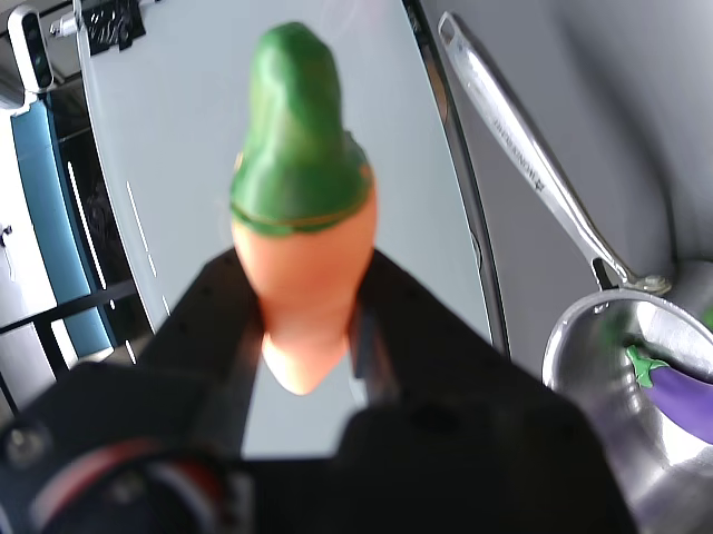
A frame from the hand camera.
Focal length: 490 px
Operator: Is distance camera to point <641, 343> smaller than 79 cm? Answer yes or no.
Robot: Yes.
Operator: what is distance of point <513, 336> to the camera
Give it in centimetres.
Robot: Around 54.6 cm.
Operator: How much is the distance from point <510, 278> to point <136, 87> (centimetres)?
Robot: roughly 46.0 cm
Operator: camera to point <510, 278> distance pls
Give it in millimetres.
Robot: Looks like 515 mm.
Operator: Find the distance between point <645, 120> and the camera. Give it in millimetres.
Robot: The depth is 274 mm.
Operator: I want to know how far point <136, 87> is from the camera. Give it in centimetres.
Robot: That's 43.8 cm.
